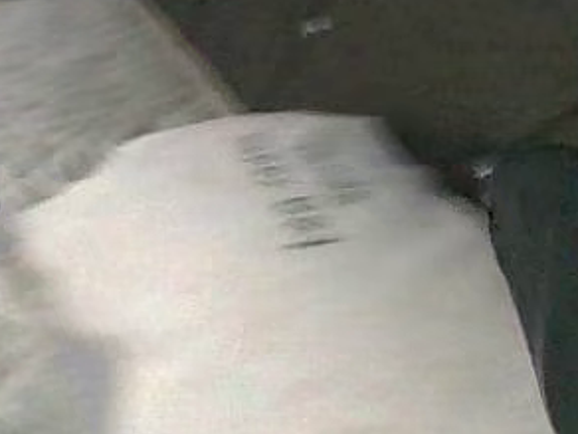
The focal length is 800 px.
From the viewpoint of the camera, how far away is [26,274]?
2.349ft

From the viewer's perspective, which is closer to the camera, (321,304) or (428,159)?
(321,304)

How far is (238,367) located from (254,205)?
13.0cm

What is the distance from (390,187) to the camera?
0.573 metres

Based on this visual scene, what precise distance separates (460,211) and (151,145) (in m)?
0.250

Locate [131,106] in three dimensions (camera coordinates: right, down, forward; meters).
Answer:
(-0.200, -0.140, 1.006)

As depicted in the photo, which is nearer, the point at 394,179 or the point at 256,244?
the point at 256,244

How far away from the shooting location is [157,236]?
548mm

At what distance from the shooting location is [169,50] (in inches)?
45.55

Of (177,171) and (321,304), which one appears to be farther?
(177,171)

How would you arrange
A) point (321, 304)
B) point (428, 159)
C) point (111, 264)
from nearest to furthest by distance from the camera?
point (321, 304)
point (111, 264)
point (428, 159)

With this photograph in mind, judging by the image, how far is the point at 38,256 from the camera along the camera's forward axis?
0.621 meters

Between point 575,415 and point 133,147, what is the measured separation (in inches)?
23.70

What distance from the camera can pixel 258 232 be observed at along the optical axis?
518mm

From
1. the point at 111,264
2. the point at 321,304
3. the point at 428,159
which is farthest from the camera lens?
the point at 428,159

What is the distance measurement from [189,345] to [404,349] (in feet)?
0.398

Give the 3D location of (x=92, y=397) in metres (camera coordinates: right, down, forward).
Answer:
(-0.121, 0.110, 0.495)

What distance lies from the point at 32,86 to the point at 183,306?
64.8cm

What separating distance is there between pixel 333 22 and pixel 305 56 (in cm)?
6.8

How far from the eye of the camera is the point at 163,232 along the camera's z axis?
0.549m

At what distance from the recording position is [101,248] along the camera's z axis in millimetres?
574

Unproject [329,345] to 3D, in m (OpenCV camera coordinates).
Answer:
(0.020, 0.067, 0.442)

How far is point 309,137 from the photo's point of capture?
24.50 inches
